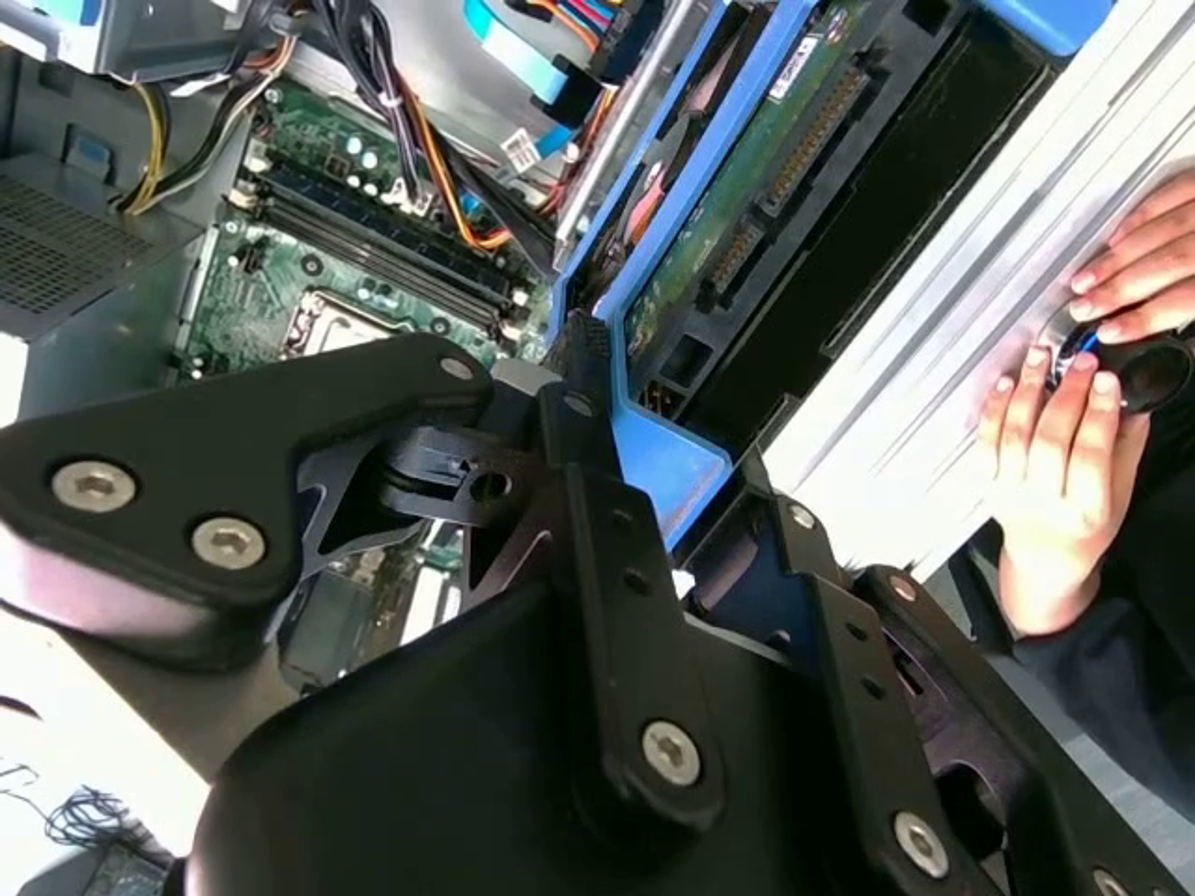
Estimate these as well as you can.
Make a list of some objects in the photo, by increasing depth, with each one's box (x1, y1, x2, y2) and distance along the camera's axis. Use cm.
1. green motherboard: [179, 82, 549, 375], 40.2 cm
2. aluminum rail: [764, 0, 1195, 577], 48.6 cm

